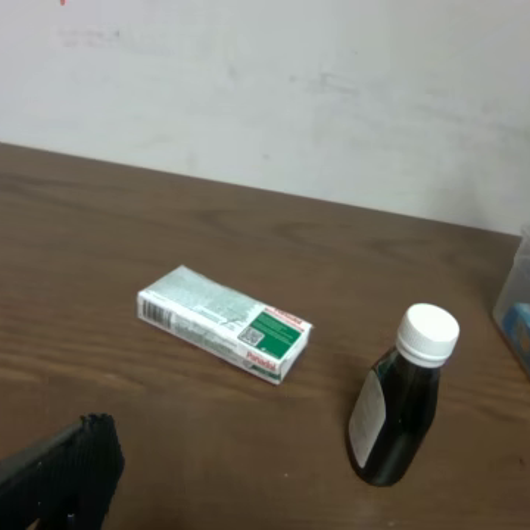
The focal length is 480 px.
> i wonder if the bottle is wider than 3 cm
yes
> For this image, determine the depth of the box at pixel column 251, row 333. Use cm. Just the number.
33
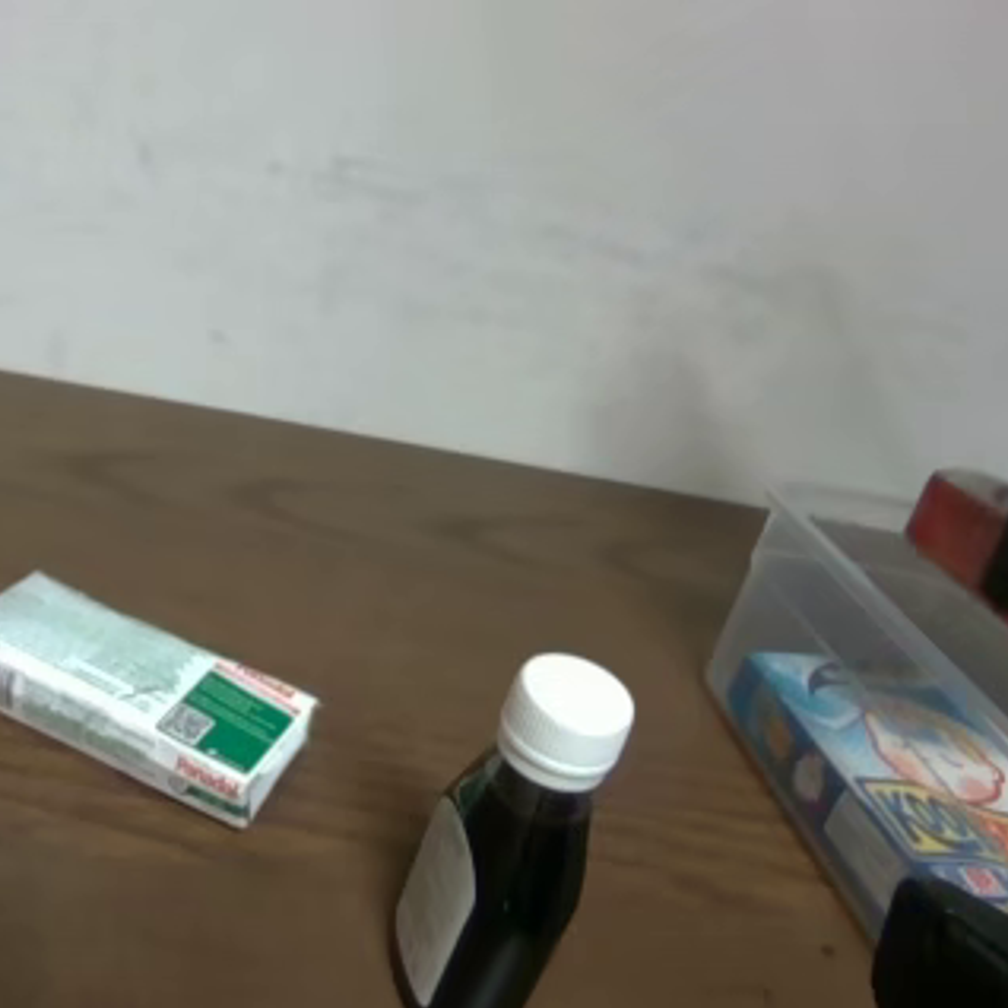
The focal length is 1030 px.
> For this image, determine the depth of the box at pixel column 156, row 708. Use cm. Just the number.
33
